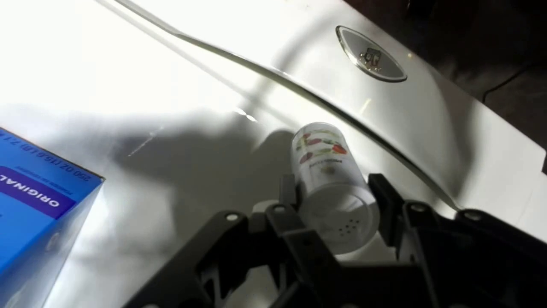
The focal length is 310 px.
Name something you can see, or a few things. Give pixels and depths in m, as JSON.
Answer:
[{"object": "washer", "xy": [127, 85], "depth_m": 0.286}, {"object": "blue box", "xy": [43, 209], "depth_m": 0.232}, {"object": "bottle", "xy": [327, 169], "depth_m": 0.157}, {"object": "oval badge", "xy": [371, 56], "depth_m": 0.368}]

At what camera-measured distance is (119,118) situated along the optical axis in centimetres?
29.2

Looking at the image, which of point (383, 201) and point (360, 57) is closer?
point (383, 201)

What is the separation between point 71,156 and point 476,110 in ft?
1.549

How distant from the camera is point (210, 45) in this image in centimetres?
30.0

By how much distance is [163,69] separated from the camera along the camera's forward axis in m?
0.288

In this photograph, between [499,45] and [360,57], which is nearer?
[360,57]

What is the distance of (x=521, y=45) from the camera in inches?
60.14

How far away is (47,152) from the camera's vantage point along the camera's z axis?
28.8 cm

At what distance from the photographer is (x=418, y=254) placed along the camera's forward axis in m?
0.093

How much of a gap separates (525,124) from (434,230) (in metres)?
1.929

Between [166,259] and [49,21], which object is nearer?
[49,21]

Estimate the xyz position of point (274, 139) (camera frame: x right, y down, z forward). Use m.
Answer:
(-0.001, -0.018, 0.340)

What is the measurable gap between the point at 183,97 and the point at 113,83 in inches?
2.40

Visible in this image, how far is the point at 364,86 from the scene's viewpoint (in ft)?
1.171

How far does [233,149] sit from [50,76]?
174 mm

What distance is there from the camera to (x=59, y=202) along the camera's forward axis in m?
0.246

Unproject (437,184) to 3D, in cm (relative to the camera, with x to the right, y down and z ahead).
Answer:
(19.5, 3.4, 37.7)
